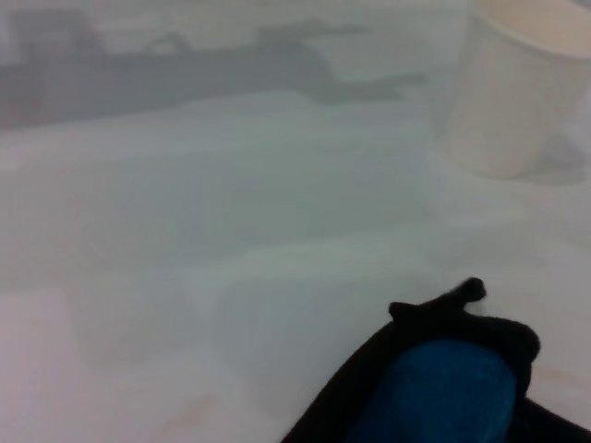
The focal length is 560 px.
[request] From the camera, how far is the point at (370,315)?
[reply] It's roughly 24.4 centimeters from the lens.
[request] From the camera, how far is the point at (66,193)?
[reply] It's roughly 27.6 centimeters from the lens.
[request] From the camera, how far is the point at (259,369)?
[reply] It's roughly 22.1 centimeters from the lens.
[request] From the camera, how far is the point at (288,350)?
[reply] It's roughly 22.9 centimeters from the lens.
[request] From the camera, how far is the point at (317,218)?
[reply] It's roughly 28.4 centimeters from the lens.
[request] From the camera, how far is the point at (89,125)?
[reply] It's roughly 31.3 centimeters from the lens.
